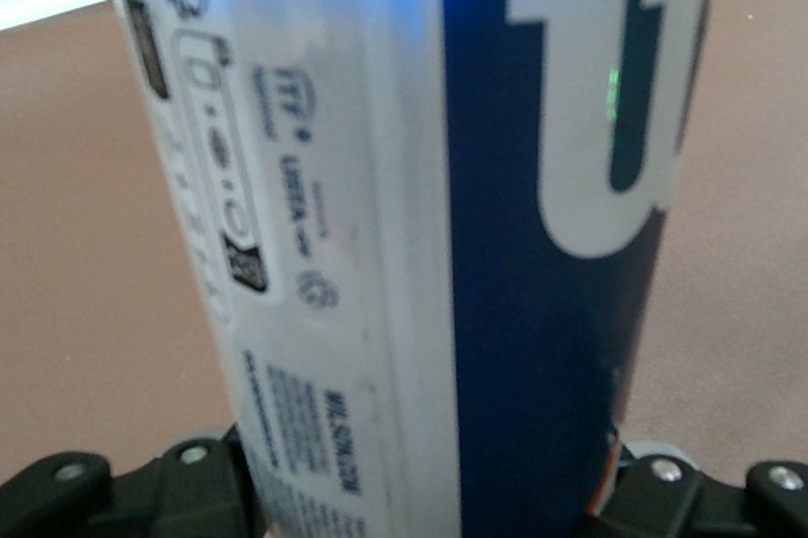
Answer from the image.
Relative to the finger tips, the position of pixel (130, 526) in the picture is lower.
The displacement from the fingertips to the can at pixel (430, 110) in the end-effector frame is 0.7 cm right, 7.8 cm up and 9.5 cm back.
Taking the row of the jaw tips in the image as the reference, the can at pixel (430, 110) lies above it.
